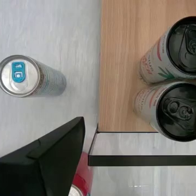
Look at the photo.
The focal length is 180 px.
Find: distance between gripper tips and the blue-tabbed can at column 23, row 77. Tell me briefly.
=> 17.2 cm, roughly.
Up or down, going by the wrist camera, to point the end effector at the rail at column 145, row 160? Answer in a sentence.
=> Go down to aim at the rail at column 145, row 160.
L/R offset to the rail at column 145, row 160 from the tips? Answer in a sentence.
=> That's 1.2 cm to the right.
Distance the end effector must still advance to draw even with the rail at column 145, row 160? Tell me briefly.
=> 4.8 cm or so.
